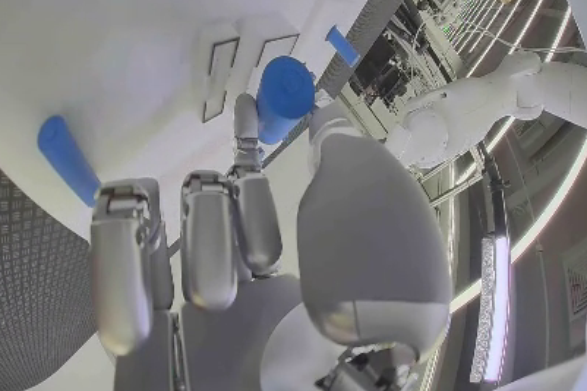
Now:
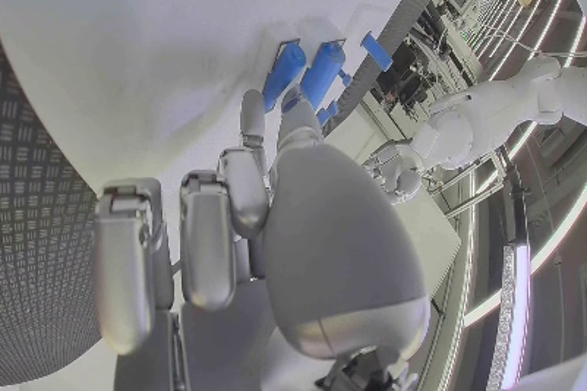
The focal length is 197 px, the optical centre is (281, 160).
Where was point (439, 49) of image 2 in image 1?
[417, 43]
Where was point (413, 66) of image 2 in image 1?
[392, 60]
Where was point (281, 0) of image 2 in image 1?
out of view
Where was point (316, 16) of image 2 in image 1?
[265, 12]
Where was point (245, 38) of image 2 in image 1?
[178, 42]
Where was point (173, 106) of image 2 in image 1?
[110, 117]
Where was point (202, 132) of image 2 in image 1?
[148, 139]
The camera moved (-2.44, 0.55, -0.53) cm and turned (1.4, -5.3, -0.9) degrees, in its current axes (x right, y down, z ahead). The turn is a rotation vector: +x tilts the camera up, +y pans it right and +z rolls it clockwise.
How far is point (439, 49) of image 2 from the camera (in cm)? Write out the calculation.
Same point in image 1: (417, 43)
Lens distortion: too large to triangulate
Depth by eye ≈ 54.1 cm
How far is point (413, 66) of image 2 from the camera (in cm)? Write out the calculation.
Same point in image 1: (392, 60)
Lens distortion: too large to triangulate
Depth by eye ≈ 158.0 cm
